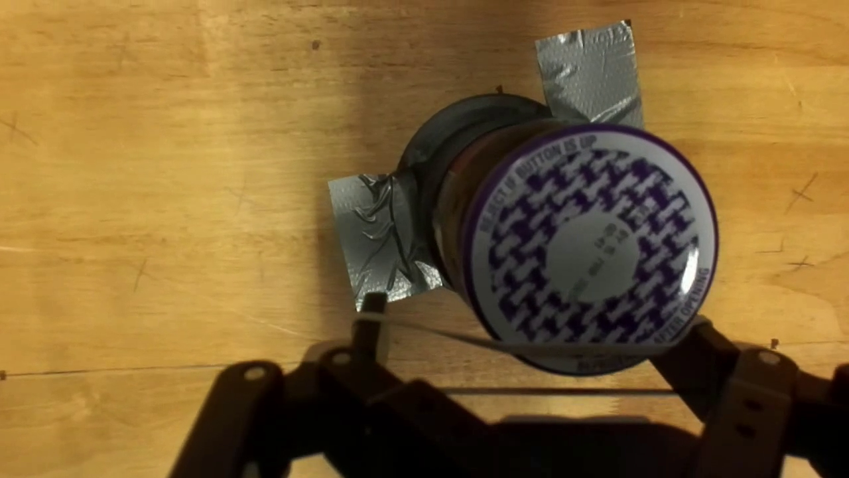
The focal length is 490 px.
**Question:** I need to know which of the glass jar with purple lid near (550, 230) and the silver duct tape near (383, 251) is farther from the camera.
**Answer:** silver duct tape

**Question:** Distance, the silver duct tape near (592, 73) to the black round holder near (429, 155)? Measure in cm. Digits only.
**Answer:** 9.1

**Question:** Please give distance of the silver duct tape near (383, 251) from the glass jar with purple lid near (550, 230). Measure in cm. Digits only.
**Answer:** 14.3

